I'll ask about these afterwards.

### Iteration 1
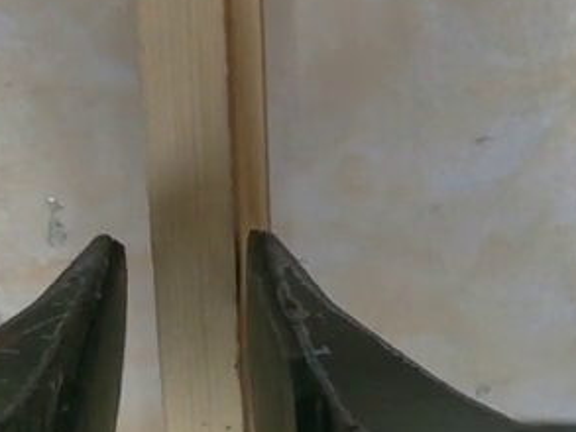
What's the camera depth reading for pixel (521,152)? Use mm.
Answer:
About 156 mm
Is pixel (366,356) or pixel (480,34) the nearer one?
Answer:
Pixel (366,356)
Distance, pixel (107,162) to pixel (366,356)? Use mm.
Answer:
About 81 mm
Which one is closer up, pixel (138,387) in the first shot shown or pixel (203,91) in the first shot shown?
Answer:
Pixel (203,91) in the first shot shown

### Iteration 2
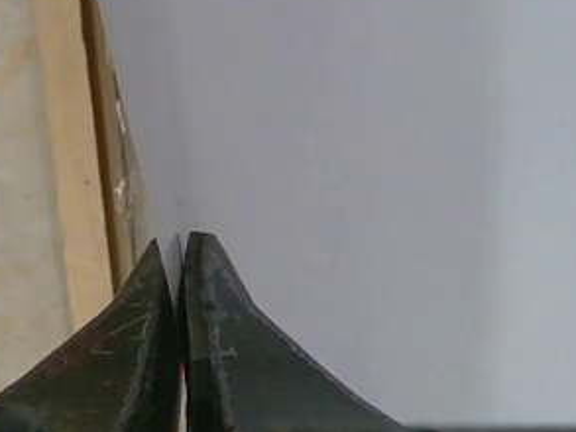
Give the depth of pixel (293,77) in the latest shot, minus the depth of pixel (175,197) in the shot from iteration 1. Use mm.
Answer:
116 mm
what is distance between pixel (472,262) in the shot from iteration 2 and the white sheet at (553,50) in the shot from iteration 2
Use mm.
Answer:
About 71 mm

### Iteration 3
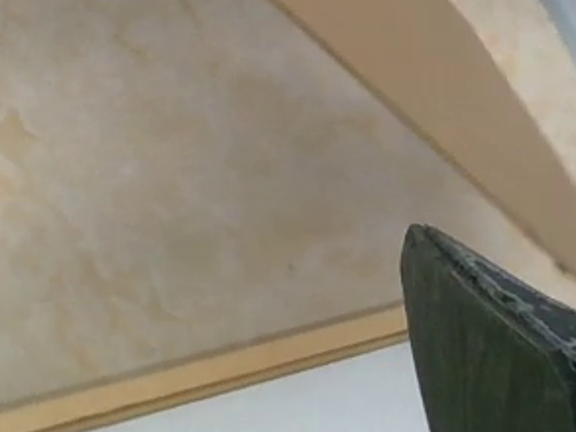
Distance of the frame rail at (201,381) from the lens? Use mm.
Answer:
About 512 mm
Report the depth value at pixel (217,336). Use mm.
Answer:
About 533 mm
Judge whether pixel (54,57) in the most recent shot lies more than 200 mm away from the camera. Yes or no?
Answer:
Yes

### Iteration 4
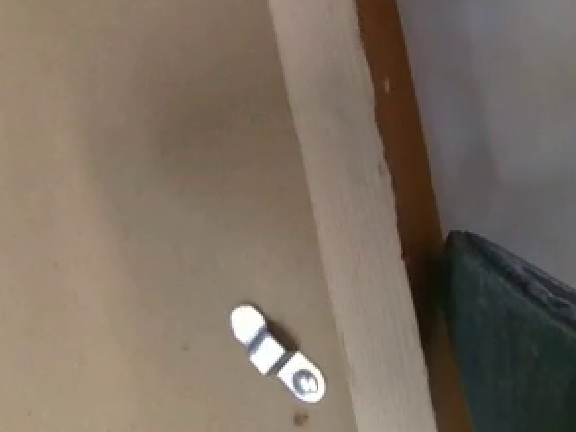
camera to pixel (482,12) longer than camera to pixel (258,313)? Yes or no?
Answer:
No
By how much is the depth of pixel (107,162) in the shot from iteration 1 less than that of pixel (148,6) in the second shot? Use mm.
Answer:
87 mm
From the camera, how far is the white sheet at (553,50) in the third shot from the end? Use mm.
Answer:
About 256 mm
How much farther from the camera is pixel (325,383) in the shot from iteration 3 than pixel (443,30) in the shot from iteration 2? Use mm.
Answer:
292 mm
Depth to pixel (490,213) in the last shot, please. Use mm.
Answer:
About 153 mm
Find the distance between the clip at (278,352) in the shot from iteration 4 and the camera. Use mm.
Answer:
About 172 mm
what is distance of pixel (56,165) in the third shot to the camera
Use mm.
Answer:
About 542 mm
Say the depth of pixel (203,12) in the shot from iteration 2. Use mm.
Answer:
About 246 mm
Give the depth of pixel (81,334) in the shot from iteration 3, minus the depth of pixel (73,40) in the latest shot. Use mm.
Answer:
336 mm
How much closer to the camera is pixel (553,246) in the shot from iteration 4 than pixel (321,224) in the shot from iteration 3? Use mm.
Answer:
435 mm
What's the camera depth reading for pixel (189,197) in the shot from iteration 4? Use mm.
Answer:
About 174 mm
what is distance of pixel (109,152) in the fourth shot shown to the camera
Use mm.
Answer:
About 180 mm
